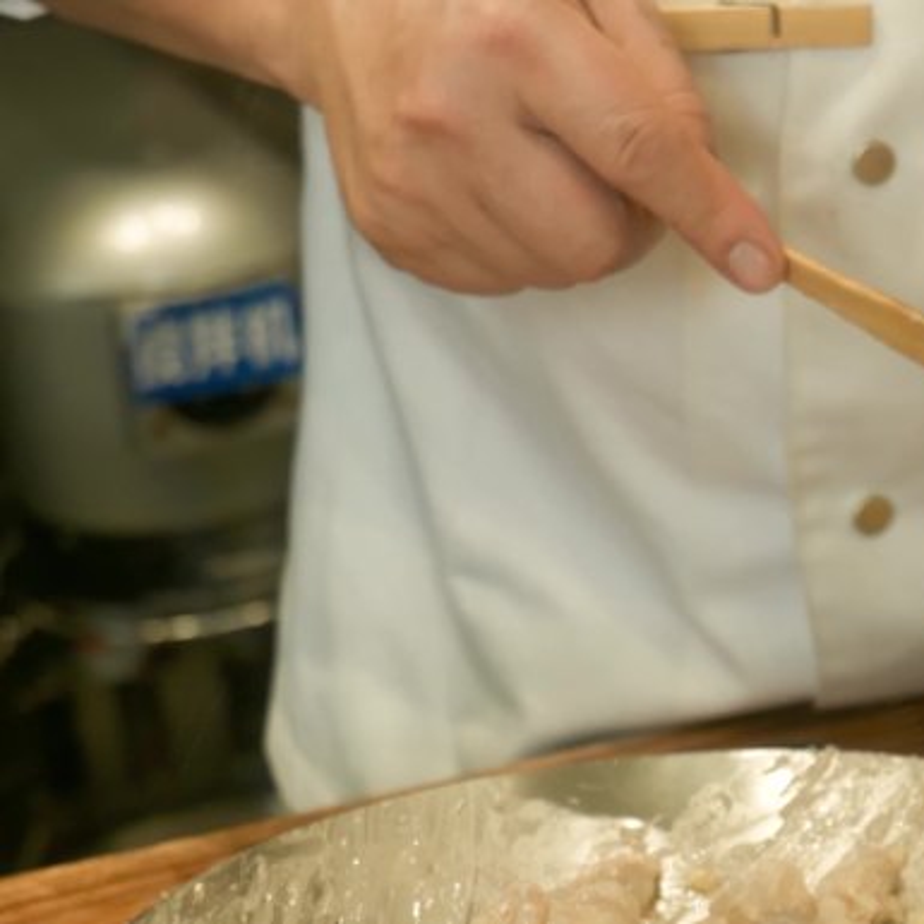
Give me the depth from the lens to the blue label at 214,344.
about 4.0 feet

